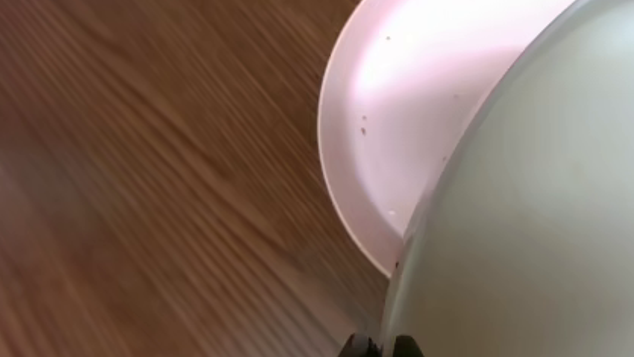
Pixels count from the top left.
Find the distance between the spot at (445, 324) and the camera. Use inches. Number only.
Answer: 4.1
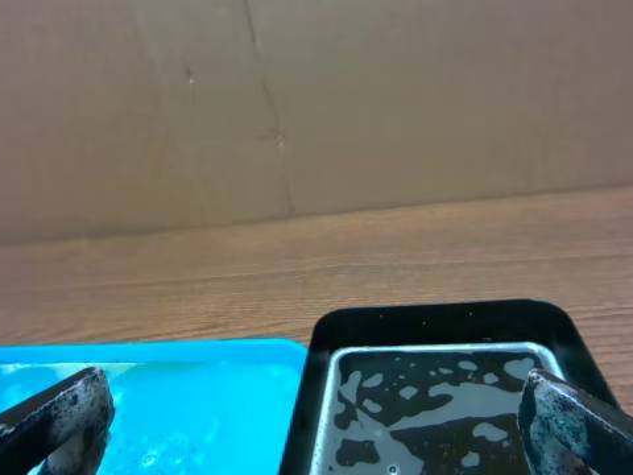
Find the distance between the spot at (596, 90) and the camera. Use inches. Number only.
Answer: 20.3
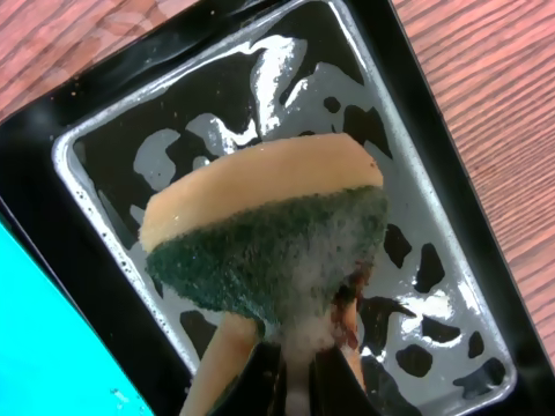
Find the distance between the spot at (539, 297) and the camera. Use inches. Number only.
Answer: 8.2
